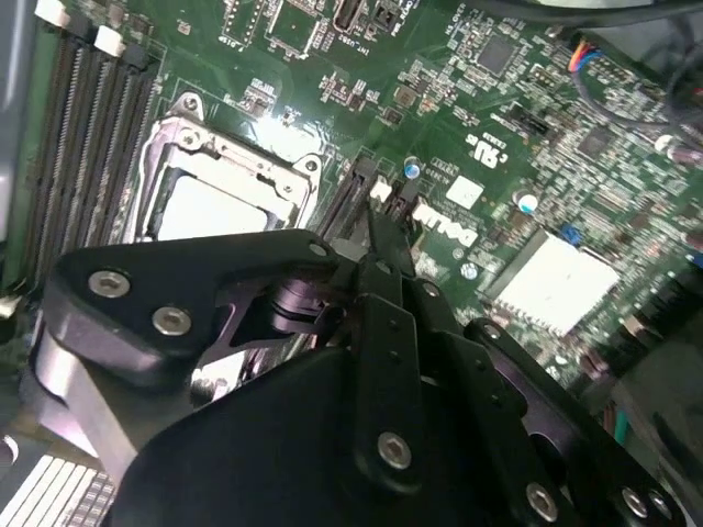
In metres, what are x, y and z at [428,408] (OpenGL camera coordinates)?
(0.016, -0.030, -0.088)

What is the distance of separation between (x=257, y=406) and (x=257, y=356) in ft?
0.607

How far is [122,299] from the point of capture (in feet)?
0.236

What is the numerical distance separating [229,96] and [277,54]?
2.6 centimetres

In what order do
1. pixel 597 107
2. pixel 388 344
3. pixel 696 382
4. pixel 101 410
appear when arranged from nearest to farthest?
pixel 101 410
pixel 388 344
pixel 597 107
pixel 696 382

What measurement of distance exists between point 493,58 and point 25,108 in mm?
195

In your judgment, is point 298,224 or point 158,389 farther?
point 298,224

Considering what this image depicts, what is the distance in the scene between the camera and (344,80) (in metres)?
0.175

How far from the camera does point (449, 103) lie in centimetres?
17.9

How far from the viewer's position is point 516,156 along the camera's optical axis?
189 millimetres

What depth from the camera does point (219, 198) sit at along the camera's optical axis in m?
0.195

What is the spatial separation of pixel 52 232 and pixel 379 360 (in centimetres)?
20.1

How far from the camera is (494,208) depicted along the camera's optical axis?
201mm

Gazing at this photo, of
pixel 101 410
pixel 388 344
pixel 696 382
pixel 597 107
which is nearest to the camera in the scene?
pixel 101 410

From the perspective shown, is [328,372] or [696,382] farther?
[696,382]

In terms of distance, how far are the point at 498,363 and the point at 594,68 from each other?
0.131 meters

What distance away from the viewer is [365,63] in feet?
0.564

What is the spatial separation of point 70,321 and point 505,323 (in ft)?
0.681

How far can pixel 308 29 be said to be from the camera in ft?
0.546

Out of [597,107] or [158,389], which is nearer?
[158,389]

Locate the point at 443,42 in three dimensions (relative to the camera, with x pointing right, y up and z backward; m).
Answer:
(0.036, 0.084, -0.168)

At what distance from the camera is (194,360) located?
0.072 meters

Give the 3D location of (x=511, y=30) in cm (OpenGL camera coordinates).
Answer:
(6.2, 8.8, -16.5)
